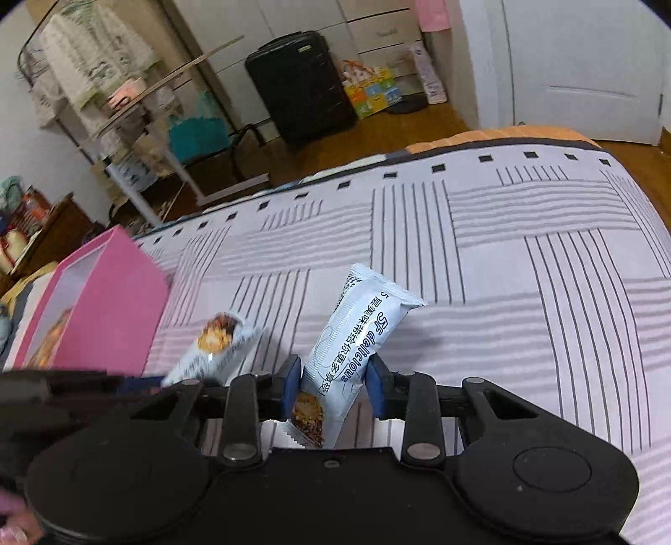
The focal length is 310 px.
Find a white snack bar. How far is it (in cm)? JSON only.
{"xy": [373, 305], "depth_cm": 13.1}
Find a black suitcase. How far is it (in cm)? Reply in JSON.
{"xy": [292, 71], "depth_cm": 110.0}
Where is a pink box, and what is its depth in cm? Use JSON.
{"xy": [115, 290], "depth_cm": 28.2}
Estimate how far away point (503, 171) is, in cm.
25.7
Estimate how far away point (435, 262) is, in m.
0.230
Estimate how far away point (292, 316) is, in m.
0.251
